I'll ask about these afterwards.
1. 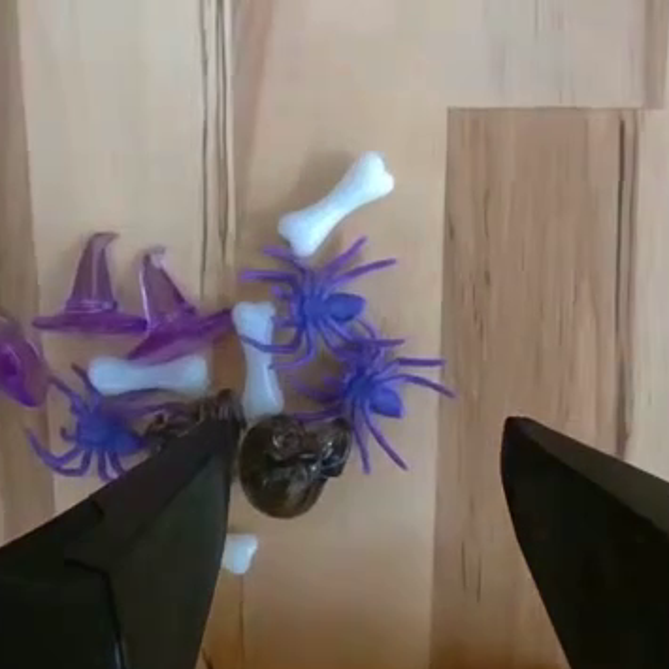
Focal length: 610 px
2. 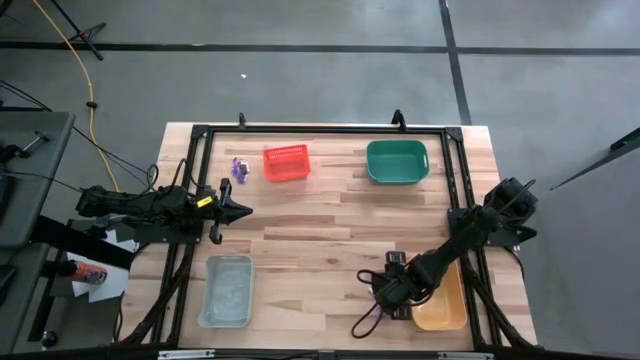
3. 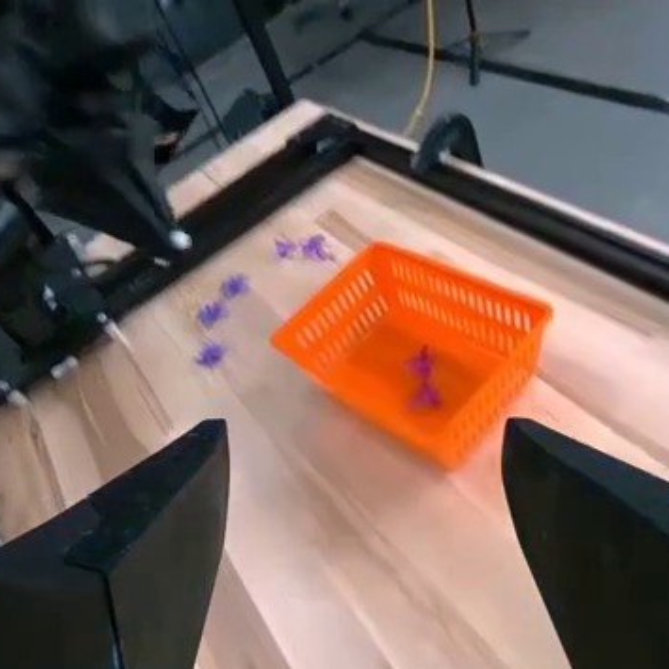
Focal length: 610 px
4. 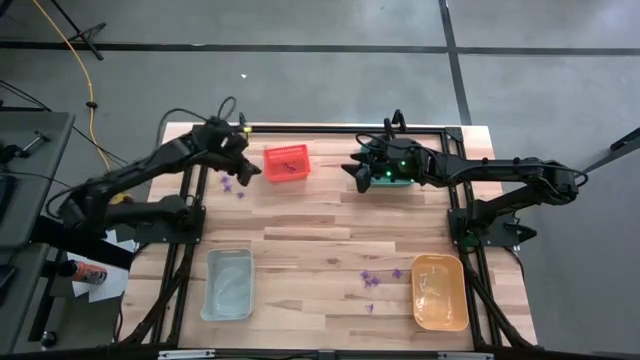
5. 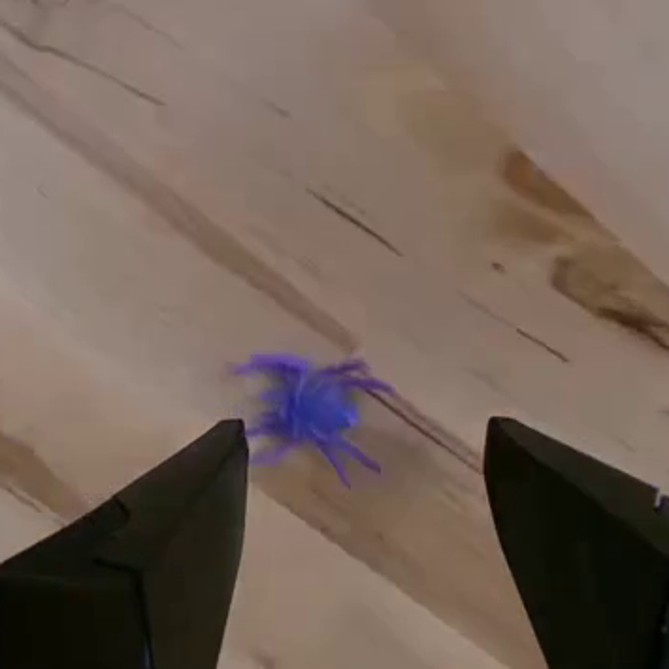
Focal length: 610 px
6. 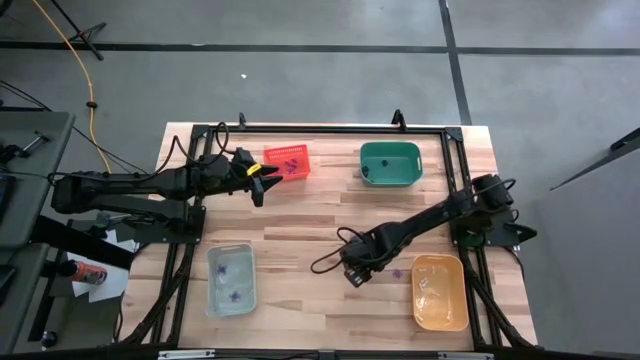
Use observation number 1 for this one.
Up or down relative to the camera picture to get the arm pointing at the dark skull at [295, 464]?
Down
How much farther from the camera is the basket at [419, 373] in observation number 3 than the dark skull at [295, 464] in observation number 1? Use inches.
11.7in
